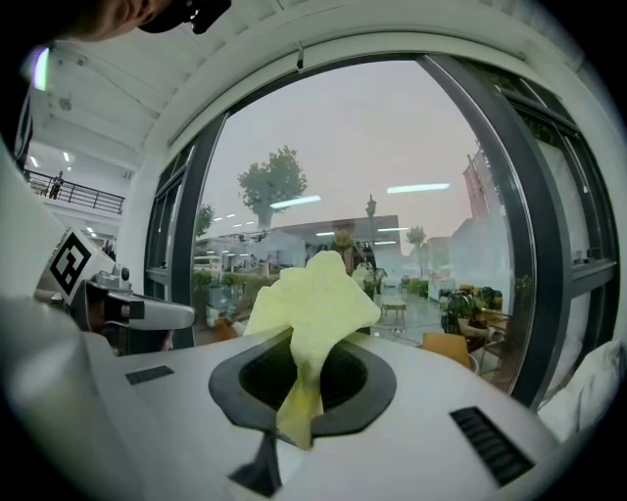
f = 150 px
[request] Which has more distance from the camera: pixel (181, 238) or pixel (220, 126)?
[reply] Pixel (220, 126).
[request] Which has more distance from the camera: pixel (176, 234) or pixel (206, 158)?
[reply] Pixel (206, 158).
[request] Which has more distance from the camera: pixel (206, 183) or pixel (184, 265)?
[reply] Pixel (206, 183).
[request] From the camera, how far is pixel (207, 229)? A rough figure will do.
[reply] 808 mm.
